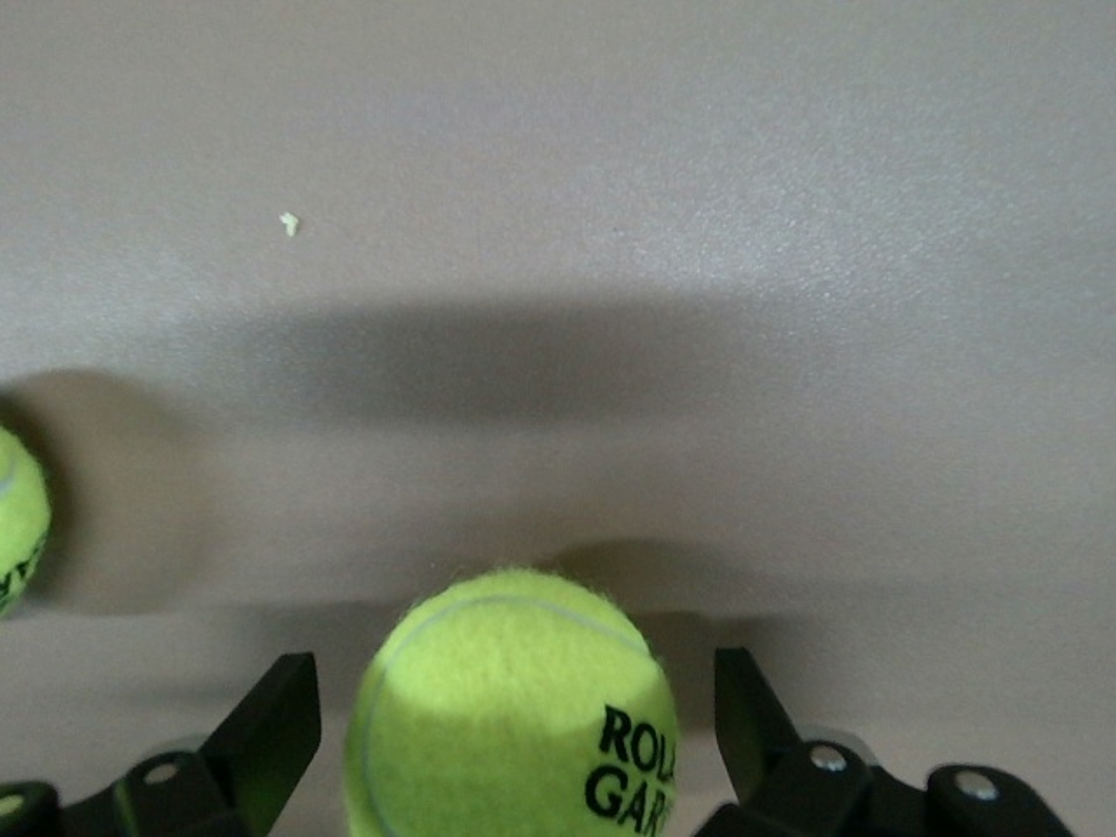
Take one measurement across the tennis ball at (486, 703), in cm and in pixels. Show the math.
Physical size ≈ 6.1 cm
Edge pixels: (358, 703), (673, 703)
Apparent size = 673 - 358 = 315 px
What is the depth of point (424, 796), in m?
0.116
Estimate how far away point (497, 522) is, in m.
0.167
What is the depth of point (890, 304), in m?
0.149
